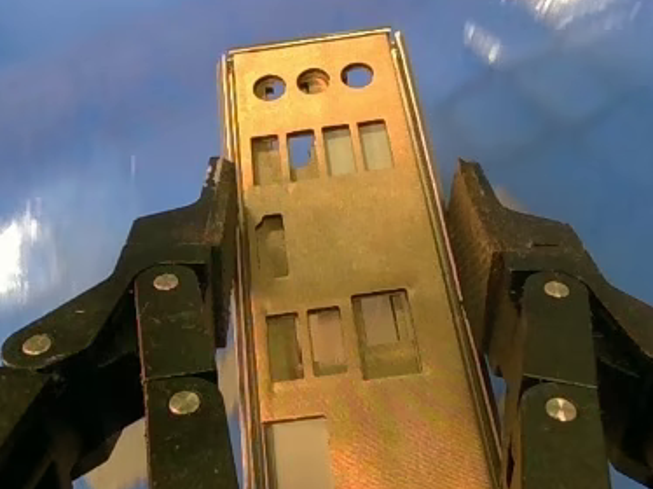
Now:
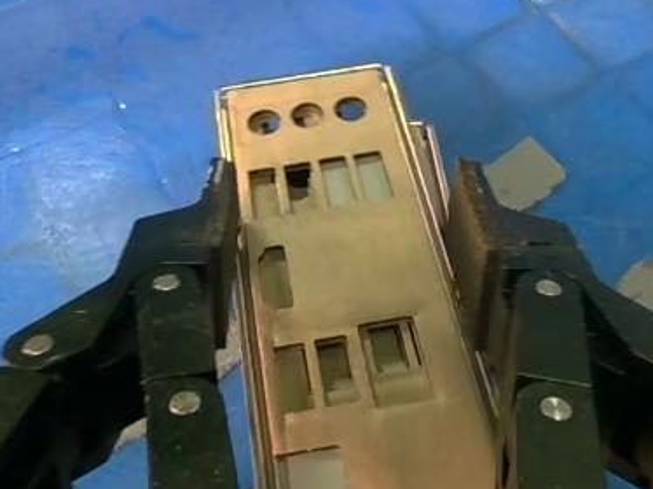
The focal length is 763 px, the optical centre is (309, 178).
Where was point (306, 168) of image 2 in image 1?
moved
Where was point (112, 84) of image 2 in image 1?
[121, 144]
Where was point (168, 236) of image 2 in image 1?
on the gripper
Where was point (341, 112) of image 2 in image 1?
moved
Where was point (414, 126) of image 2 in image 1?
moved
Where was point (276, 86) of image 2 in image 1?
moved
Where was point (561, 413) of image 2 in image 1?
on the gripper
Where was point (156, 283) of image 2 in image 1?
on the gripper
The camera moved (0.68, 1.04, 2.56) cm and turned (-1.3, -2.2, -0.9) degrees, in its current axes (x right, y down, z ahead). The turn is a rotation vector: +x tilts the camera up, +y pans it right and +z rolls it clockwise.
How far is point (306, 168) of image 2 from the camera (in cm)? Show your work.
In image 1: it moved, so can't triangulate
Depth ≈ 17.6 cm
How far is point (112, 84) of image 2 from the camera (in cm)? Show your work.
In image 1: (121, 144)
Lens distortion: small
Corrected for the turn = (121, 144) rotated by (1.3, 2.2, 0.9) degrees = (152, 124)
Parallax in x = 152 - 112 = 40 px
Pixels from centre = 152 - 309 = -157 px
Depth = (focal length × move right - pixels from centre × move ahead) / parallax = (763 × 0.68 - (-157) × 2.56) / 40 = (518.84 - (-401.92)) / 40 = 920.76 / 40 = 23.0 cm
